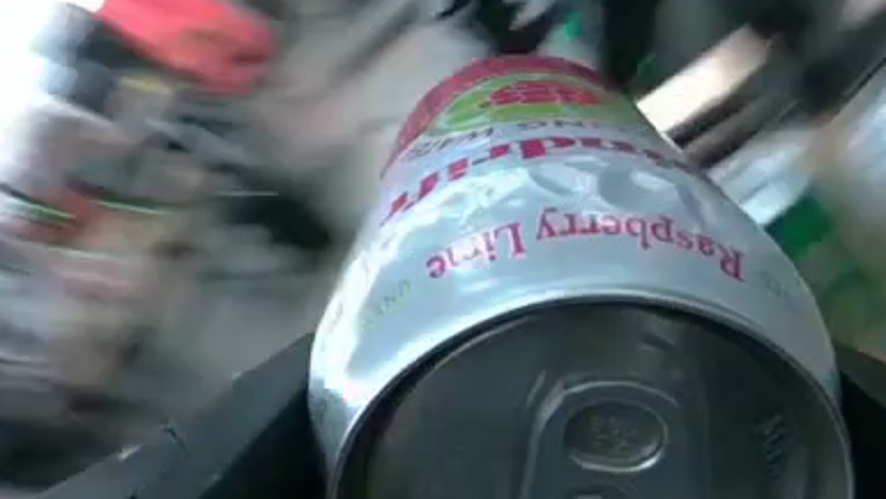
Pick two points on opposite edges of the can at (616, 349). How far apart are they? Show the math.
Actual size ≈ 5.8 cm
Endpoints: (314, 349), (829, 349)
Size in the image = 829 − 314 = 515 px
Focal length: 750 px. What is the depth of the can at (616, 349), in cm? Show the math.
Distance from the camera = focal length × actual size ÷ size in the image = 750 × 5.8 ÷ 515 = 8.4 cm
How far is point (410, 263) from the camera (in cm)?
8.7
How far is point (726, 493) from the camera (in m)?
0.08
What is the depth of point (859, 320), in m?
0.34
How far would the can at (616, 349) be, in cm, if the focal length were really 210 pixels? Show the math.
Distance from the camera = focal length × actual size ÷ size in the image = 210 × 5.8 ÷ 515 = 2.4 cm
